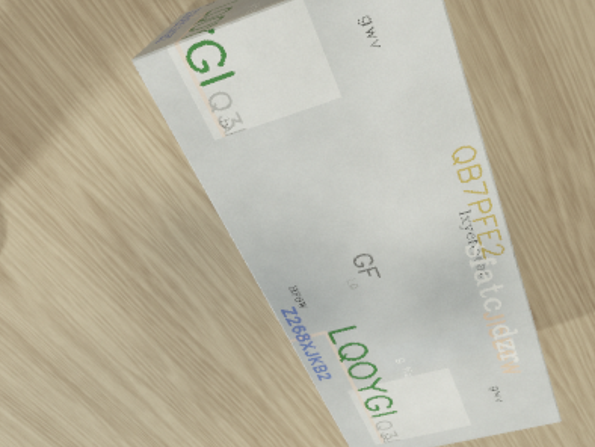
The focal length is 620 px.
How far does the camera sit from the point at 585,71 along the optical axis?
0.970 ft

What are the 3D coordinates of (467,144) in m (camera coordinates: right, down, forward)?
(0.069, -0.032, 0.246)

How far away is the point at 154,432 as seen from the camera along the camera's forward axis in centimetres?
47.9

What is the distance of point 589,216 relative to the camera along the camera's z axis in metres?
0.337

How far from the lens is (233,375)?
1.432ft

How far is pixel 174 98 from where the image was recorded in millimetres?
253

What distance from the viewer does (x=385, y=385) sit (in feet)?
1.062

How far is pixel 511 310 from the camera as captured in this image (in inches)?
11.33

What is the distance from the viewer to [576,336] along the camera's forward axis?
383 millimetres

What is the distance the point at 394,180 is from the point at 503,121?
0.304 feet

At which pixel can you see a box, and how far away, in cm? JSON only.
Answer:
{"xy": [361, 192], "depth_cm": 26.4}

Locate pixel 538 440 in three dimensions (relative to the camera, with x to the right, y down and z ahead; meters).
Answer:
(0.176, 0.159, 0.438)
